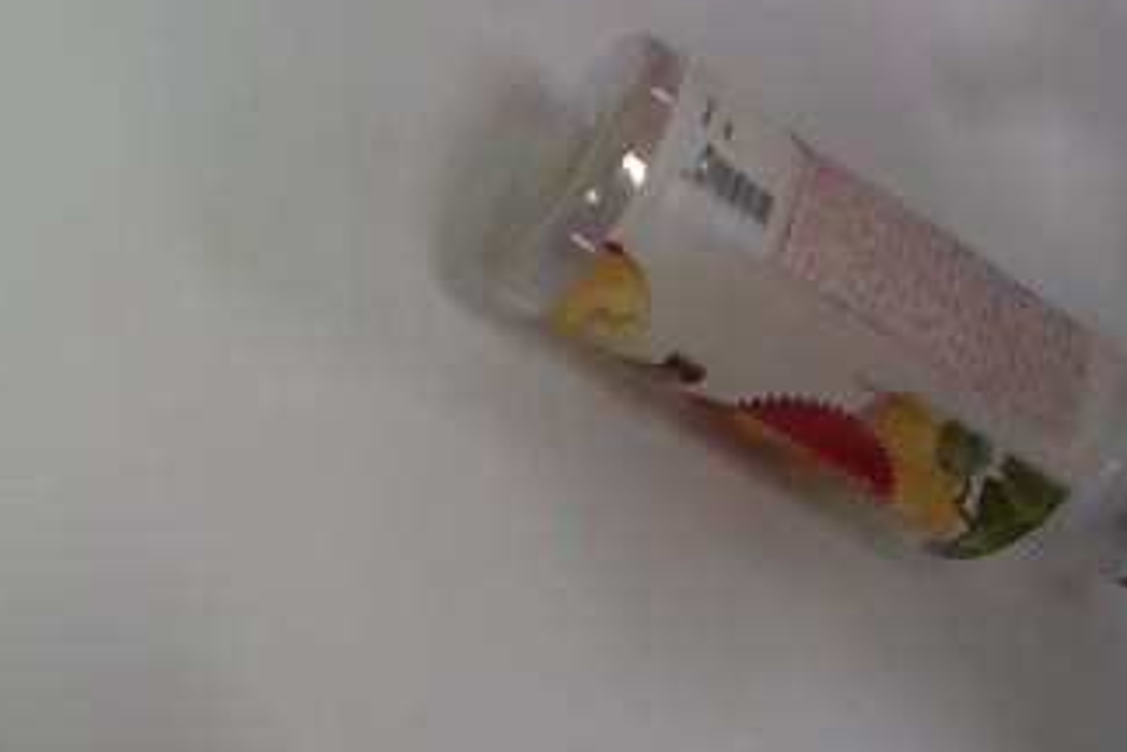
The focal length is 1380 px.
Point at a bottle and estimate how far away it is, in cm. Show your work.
Pixel: (719, 253)
Opposite edges: (821, 470), (957, 242)
Size in pixels = sqrt((957 - 821)^2 + (470 - 242)^2) = 265 px
Actual size ≈ 6.1 cm
Distance from the camera = focal length * actual size / size in pixels = 1380 * 6.1 / 265 = 31.8 cm
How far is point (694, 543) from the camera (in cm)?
35.0
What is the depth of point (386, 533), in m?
0.320
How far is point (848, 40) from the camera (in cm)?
41.5
